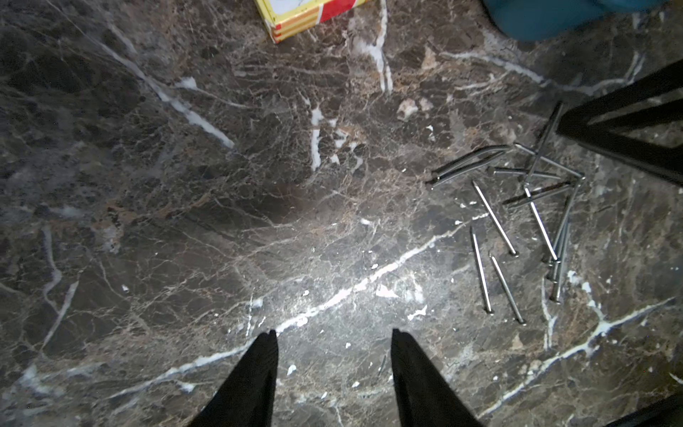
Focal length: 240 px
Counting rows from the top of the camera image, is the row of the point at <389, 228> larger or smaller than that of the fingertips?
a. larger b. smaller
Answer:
b.
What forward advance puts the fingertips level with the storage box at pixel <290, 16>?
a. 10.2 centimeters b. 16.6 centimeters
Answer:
a.
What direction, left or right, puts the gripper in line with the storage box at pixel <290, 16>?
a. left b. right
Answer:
a.
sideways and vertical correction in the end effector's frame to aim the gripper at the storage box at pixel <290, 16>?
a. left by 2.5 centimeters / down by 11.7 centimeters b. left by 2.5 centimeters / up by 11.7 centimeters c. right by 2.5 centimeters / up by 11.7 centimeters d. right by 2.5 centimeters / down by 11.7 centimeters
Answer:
b.
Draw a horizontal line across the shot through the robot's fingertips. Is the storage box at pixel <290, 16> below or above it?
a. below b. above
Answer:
b.
